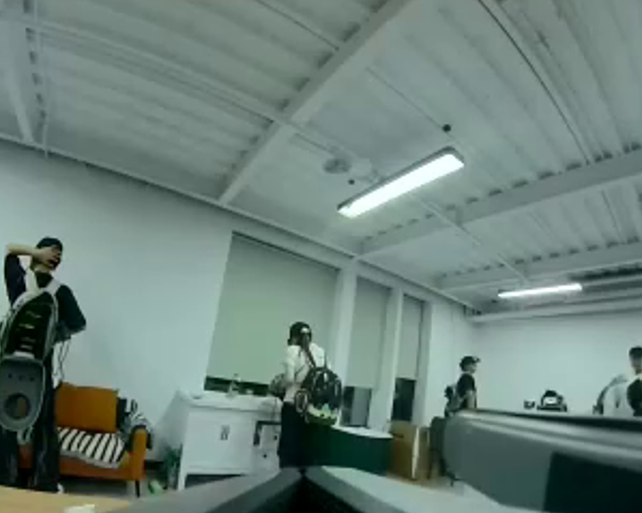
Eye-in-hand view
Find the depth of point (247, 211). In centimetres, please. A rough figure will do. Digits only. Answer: 311
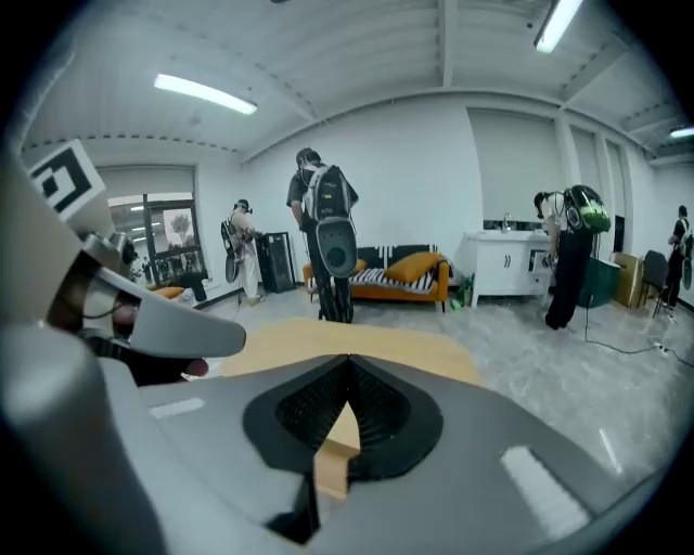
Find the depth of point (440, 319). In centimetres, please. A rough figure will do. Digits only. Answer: 138
